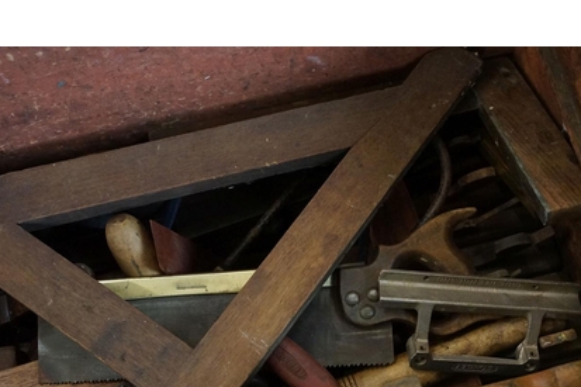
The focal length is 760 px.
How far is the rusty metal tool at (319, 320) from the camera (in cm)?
64.5
